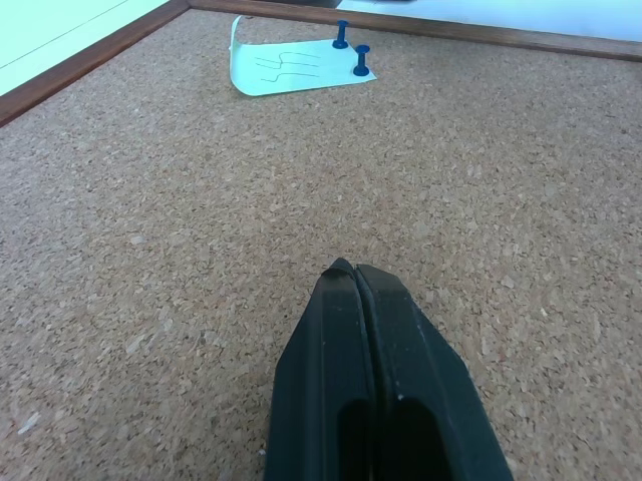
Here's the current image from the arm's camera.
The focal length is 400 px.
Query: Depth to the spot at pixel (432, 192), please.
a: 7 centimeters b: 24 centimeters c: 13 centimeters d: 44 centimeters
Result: c: 13 centimeters
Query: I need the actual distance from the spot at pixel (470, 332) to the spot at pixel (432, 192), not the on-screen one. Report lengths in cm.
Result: 5 centimeters
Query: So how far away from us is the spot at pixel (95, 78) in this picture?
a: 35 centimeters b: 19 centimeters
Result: b: 19 centimeters
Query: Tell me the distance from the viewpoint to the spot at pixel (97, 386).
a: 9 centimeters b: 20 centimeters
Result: a: 9 centimeters
